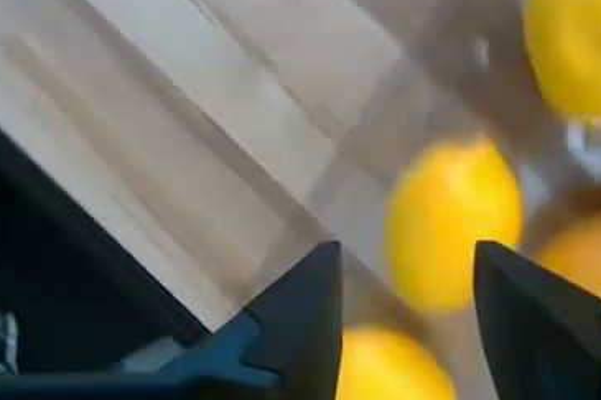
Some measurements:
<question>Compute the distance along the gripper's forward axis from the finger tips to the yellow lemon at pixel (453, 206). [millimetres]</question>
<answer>82 mm</answer>
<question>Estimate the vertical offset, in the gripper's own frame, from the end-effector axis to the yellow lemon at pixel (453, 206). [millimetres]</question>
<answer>24 mm down</answer>
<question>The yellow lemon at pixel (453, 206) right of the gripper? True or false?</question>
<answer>true</answer>
